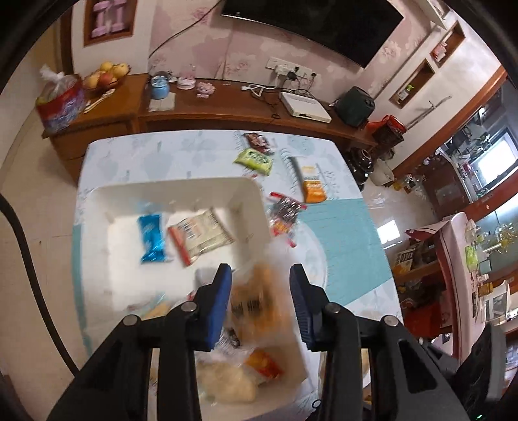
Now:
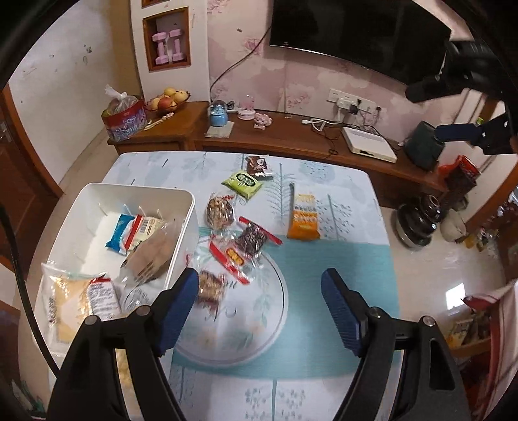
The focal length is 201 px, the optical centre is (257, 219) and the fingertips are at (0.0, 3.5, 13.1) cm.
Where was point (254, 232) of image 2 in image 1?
[292, 204]
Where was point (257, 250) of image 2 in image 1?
[296, 218]
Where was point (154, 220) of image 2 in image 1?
[193, 217]
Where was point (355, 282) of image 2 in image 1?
[362, 229]
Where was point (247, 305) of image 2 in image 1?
[302, 262]
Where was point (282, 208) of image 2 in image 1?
[291, 179]
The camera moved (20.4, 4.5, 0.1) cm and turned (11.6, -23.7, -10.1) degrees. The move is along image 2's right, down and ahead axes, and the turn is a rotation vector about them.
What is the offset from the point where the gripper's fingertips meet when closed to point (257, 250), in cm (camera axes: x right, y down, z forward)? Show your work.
Same point in image 1: (296, 218)
Lens distortion: small
With the camera's turn undone = (296, 218) rotated by (-11.6, 23.7, 10.1) degrees = (394, 281)
Disparity in x = 394 − 257 = 137 px
Pixels from centre = 394 − 257 = 137 px
Depth = (focal length × move right − pixels from centre × move ahead) / disparity = (201 × 20.4 − 137 × 0.1) / 137 = (4100.4 − 13.7) / 137 = 4086.7 / 137 = 29.8 cm
Right of the camera = (x − centre x) × depth / focal length = (257 − 257) × 29.8 / 201 = 0.0 cm
Down from the camera = (y − centre y) × depth / focal length = (250 − 219) × 29.8 / 201 = 4.6 cm
From the fingertips = (right, down, depth) − fingertips = (0.0, 4.6, 29.8) − (0.0, 3.5, 13.1) = (0.0, 1.1, 16.7) cm
Between the fingers? no
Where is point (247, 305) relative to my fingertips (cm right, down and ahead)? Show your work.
Same point in image 1: (302, 262)
Lens distortion: small
With the camera's turn undone = (302, 262) rotated by (-11.6, 23.7, 10.1) degrees = (397, 341)
Disparity in x = 397 − 247 = 150 px
Pixels from centre = 397 − 257 = 140 px
Depth = (focal length × move right − pixels from centre × move ahead) / disparity = (201 × 20.4 − 140 × 0.1) / 150 = (4100.4 − 14) / 150 = 4086.4 / 150 = 27.2 cm
Right of the camera ≈ -1.4 cm
Down from the camera ≈ 12.6 cm
From the fingertips = (right, down, depth) − fingertips = (-1.4, 12.6, 27.2) − (0.0, 3.5, 13.1) = (-1.4, 9.1, 14.1) cm
Between the fingers? no
